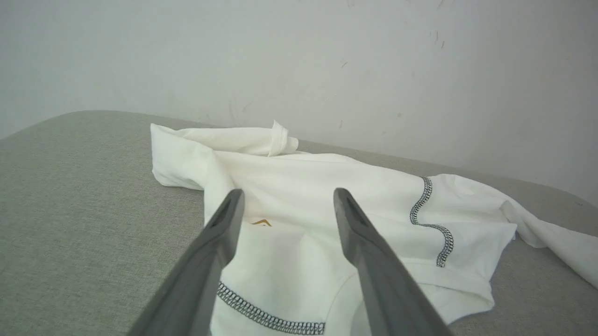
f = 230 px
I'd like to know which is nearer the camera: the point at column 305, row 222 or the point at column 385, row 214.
point at column 305, row 222

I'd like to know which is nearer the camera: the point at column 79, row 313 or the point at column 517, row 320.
point at column 79, row 313

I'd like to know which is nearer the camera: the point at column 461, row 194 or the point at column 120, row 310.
point at column 120, row 310

